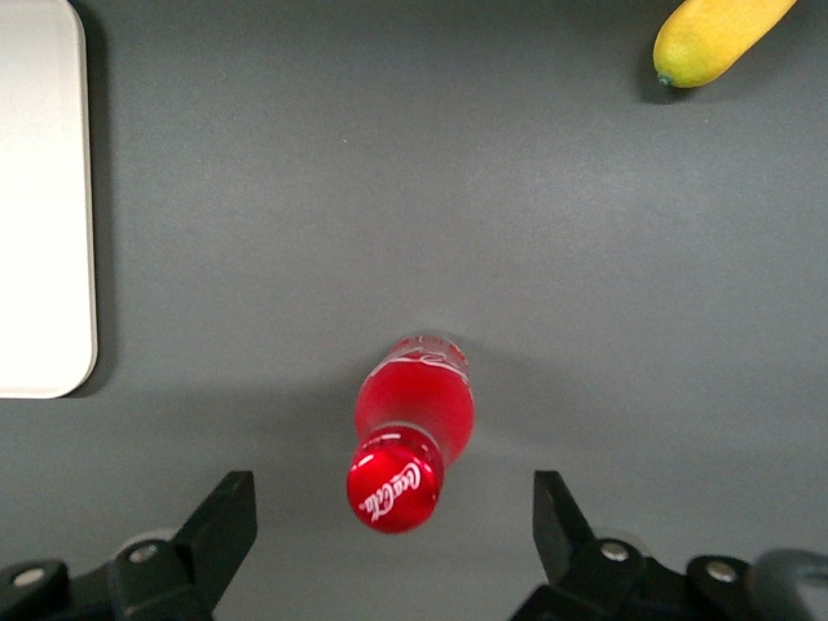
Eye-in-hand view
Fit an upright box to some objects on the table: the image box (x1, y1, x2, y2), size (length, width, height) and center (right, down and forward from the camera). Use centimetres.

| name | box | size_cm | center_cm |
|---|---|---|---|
| red coca-cola bottle | [347, 336, 474, 533] | [4.4, 3.8, 18.9] | [0.2, 3.6, 23.0] |

